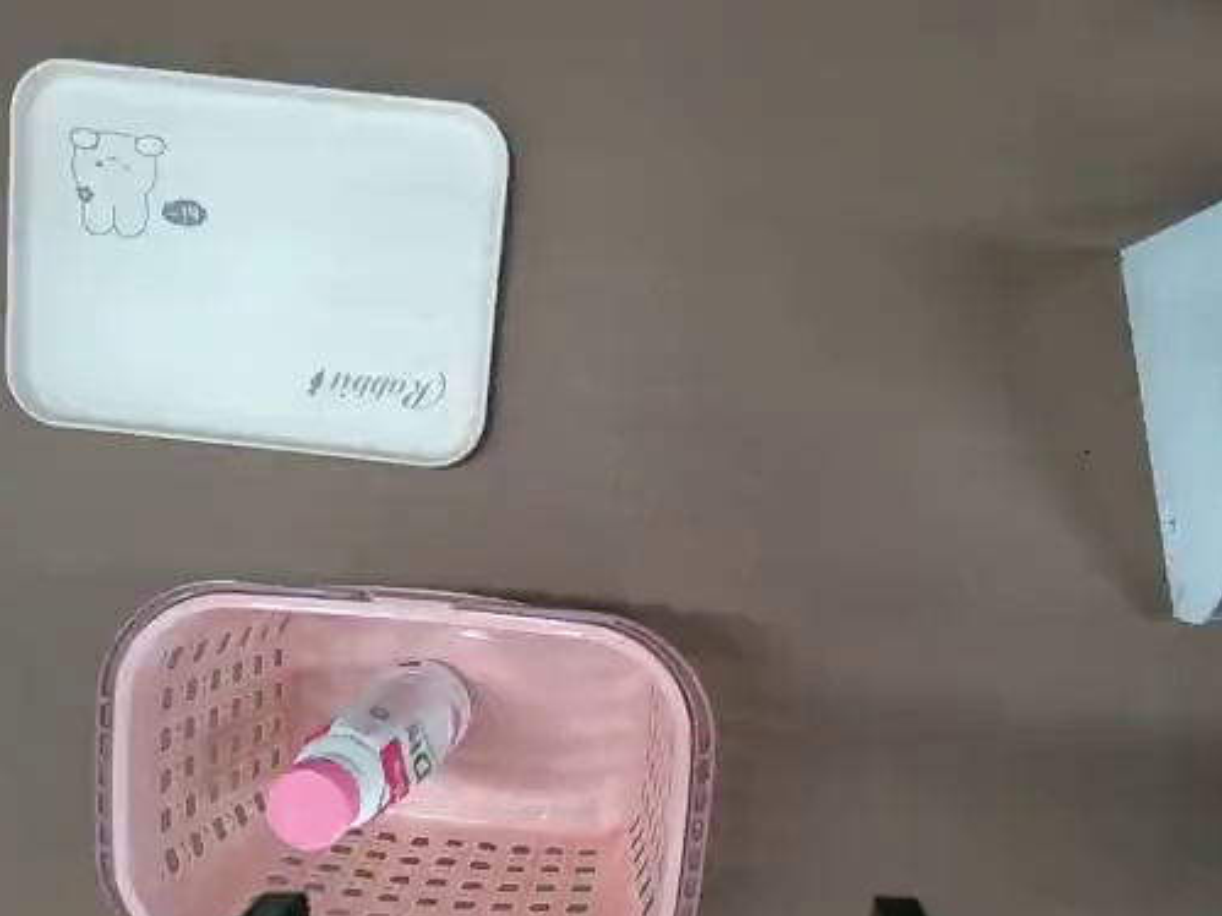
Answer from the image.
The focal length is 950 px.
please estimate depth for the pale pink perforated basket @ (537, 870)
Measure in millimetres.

592 mm

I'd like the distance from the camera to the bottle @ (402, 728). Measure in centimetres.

50.1 cm

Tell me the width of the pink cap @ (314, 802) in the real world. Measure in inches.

1.6 in

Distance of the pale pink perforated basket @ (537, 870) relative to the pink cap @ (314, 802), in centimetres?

20.0 cm

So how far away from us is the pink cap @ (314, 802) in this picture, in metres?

0.427 m

